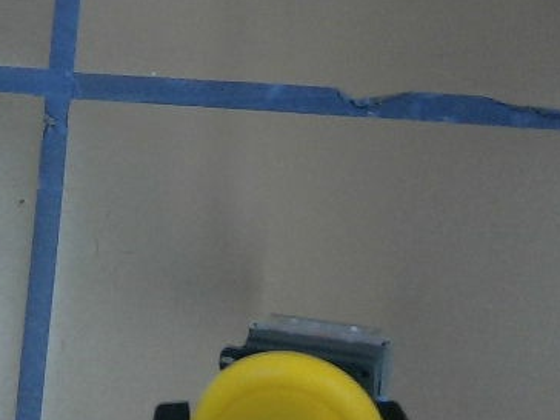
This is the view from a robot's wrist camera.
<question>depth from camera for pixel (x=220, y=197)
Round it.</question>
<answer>26 centimetres.</answer>
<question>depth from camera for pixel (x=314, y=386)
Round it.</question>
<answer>14 centimetres.</answer>
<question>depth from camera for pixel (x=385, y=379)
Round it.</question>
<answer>23 centimetres.</answer>
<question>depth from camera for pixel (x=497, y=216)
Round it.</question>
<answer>25 centimetres.</answer>
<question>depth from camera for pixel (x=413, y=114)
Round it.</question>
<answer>25 centimetres.</answer>
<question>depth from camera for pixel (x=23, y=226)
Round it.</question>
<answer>27 centimetres.</answer>
